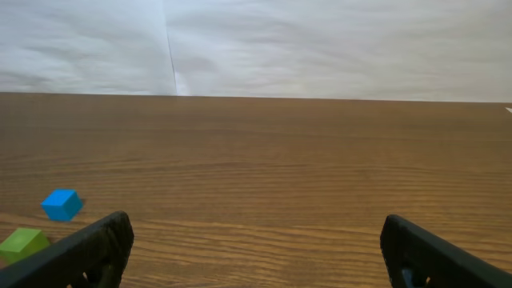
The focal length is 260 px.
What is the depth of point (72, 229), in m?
0.309
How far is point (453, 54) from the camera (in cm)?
55.1
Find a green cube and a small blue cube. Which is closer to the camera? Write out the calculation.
Green cube: pixel (27, 241), depth ≈ 26.1 cm
Small blue cube: pixel (61, 205), depth ≈ 30.5 cm
Compare the depths: 26.1 < 30.5
Closer to the camera: green cube
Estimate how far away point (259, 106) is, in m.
0.591
